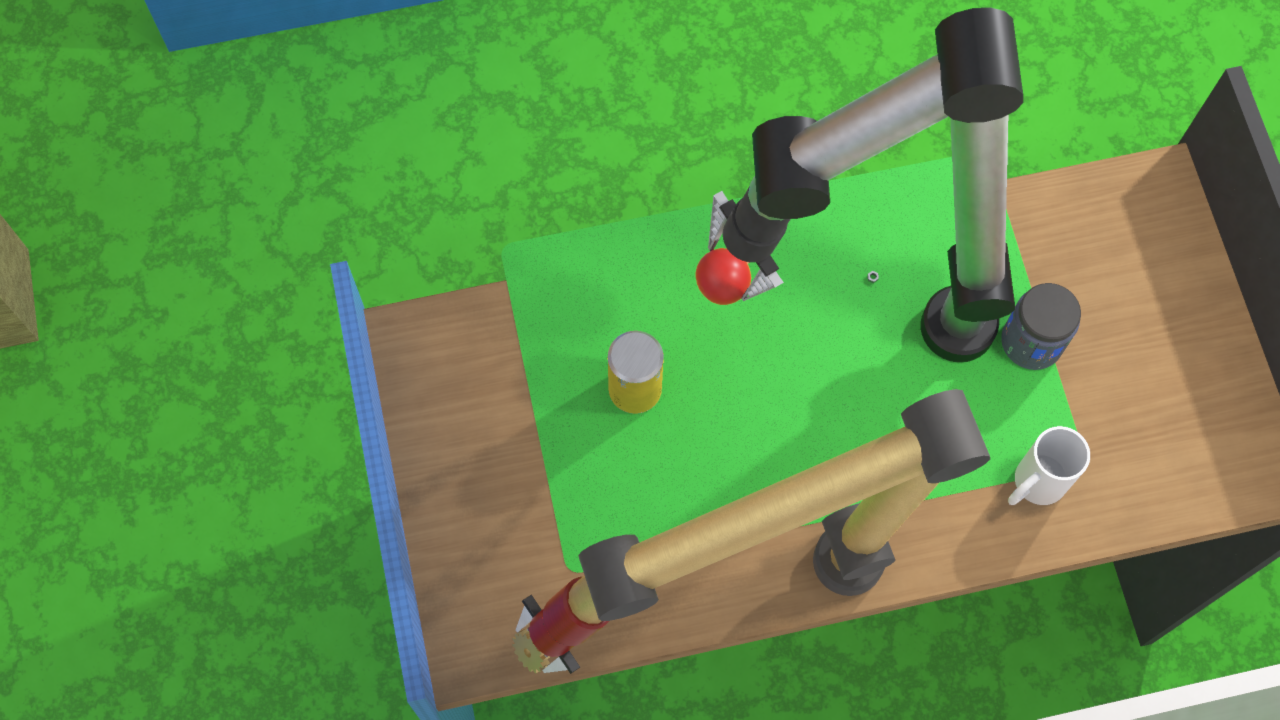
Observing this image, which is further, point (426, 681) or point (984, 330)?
point (984, 330)

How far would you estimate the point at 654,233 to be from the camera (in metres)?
2.243

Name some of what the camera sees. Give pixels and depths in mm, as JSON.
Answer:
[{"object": "can", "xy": [635, 371], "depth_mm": 2047}, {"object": "jar", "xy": [1041, 326], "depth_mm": 2087}]

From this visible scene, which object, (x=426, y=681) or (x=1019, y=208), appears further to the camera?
(x=1019, y=208)

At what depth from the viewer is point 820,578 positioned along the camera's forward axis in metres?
2.074

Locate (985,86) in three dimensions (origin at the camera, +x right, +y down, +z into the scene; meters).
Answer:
(0.304, -0.241, 1.531)

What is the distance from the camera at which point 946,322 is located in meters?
2.143

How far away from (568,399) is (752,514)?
0.497m

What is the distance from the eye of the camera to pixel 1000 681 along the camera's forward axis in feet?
9.378

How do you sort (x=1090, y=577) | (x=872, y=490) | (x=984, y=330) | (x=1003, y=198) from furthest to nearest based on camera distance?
(x=1090, y=577) → (x=984, y=330) → (x=1003, y=198) → (x=872, y=490)

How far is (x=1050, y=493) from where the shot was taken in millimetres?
2073

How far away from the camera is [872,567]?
1985 mm

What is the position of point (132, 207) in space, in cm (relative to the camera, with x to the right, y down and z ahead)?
(-91.7, -27.6, 314.4)

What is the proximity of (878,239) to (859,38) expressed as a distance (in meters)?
1.133

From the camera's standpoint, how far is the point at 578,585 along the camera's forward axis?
1.827 meters

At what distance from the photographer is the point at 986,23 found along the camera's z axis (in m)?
1.550

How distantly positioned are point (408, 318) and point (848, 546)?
2.084 feet

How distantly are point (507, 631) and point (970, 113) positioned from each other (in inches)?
33.91
